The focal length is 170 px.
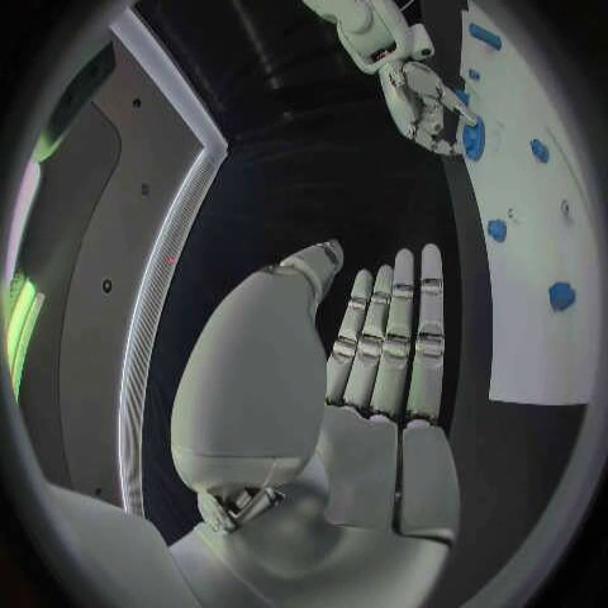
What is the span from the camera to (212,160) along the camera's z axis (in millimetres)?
1383

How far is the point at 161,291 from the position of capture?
1.006 m

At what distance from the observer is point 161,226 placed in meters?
1.038

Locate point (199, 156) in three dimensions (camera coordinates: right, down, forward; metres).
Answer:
(-1.077, -1.185, 1.287)

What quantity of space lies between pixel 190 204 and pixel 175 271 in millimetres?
519

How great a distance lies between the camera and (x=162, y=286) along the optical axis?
101.6 centimetres

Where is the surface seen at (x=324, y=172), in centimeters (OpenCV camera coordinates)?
(9.1, -52.4, 76.6)

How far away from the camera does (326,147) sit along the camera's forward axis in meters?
0.828

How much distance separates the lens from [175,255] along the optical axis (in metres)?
1.102

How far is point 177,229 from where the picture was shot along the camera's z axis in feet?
3.702

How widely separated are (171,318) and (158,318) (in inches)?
8.11

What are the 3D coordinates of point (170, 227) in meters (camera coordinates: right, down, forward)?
(-1.107, -0.496, 1.085)

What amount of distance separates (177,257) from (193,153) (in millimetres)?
915

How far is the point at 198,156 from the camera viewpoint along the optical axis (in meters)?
1.279

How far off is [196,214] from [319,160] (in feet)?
3.664

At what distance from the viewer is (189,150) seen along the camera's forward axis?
1206 mm
